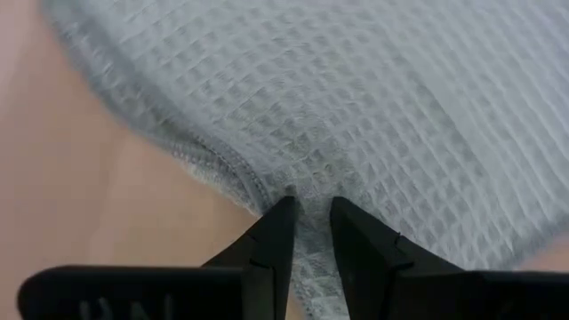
Operator: teleop check: sideways distance from claw to the cloth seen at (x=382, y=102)?
Options: right by 0.027m | left by 0.027m
Robot: right by 0.027m
Operator: How much farther forward along the approach axis is the cloth than the fingertips?
Robot: 0.018m.
Operator: For the hand to aim right at the cloth, up or down according to its camera?
Options: up | down
Robot: up
